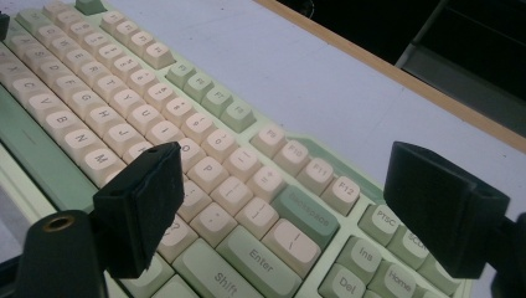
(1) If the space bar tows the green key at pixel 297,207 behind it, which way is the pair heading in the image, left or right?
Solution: left
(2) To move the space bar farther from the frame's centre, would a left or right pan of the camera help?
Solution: right
